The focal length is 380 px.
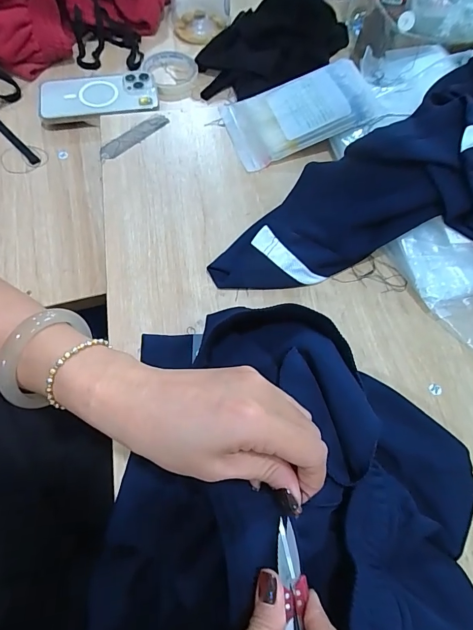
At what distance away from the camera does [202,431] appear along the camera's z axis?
0.198 m

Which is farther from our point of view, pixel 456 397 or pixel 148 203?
pixel 148 203

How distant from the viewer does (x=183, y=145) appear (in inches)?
18.79

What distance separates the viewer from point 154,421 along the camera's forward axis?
0.206 metres

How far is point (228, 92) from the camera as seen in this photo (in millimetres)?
589

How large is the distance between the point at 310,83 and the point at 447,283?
30.6 cm

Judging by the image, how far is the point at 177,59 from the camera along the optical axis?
597mm

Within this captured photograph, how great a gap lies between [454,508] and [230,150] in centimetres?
43.3

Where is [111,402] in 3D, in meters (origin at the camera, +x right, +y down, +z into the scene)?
(-0.071, 0.050, 0.216)

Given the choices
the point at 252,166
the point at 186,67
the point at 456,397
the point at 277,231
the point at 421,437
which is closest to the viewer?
the point at 421,437

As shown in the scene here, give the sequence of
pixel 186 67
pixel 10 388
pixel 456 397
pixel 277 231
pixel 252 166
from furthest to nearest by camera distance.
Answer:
1. pixel 186 67
2. pixel 252 166
3. pixel 277 231
4. pixel 456 397
5. pixel 10 388

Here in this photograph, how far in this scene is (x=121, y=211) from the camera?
431 millimetres

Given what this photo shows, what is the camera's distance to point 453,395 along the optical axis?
361 millimetres

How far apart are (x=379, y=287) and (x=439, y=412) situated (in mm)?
135

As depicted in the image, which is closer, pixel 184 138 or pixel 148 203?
pixel 148 203

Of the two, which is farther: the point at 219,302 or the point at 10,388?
the point at 219,302

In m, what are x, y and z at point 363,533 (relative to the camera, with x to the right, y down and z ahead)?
(0.088, 0.152, 0.265)

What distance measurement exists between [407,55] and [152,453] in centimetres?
55.6

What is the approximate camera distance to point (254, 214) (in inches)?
17.15

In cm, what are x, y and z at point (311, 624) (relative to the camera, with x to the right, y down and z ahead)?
(4.1, 16.8, 20.7)

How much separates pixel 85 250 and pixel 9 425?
0.207m

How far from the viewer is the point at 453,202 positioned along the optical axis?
1.181ft

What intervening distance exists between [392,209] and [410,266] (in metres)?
0.063
